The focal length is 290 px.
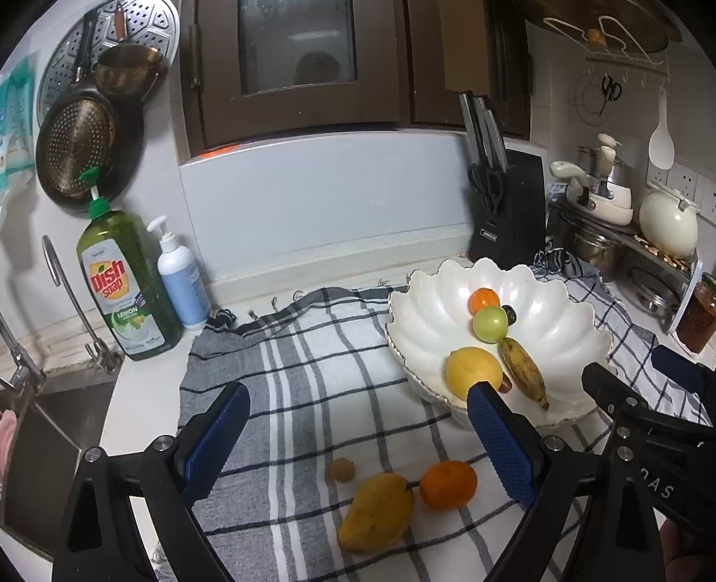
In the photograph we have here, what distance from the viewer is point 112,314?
29.5 centimetres

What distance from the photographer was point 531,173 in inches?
15.93

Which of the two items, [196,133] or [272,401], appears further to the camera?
[196,133]

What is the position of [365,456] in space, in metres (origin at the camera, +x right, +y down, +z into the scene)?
(0.007, 0.155, 0.238)

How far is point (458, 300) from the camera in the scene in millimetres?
398

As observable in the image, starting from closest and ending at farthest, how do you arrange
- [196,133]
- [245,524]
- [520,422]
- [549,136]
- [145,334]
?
[520,422] → [245,524] → [145,334] → [196,133] → [549,136]

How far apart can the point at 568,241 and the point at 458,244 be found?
262 mm

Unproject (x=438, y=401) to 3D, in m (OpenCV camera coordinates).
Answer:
(0.070, 0.095, 0.228)

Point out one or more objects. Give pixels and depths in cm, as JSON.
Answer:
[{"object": "mango", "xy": [376, 512], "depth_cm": 16.4}, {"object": "bowl", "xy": [422, 311], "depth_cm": 37.2}]

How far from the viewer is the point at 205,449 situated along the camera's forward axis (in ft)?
0.217

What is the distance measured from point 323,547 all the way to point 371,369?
0.693ft

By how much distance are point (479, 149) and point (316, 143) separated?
273mm

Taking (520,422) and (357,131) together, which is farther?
(357,131)

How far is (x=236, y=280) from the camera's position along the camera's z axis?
0.454 m

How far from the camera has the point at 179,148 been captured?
337 millimetres

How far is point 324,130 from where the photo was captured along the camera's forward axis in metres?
0.424

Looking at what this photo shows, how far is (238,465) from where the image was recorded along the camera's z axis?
226mm

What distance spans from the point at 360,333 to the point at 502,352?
0.190 m
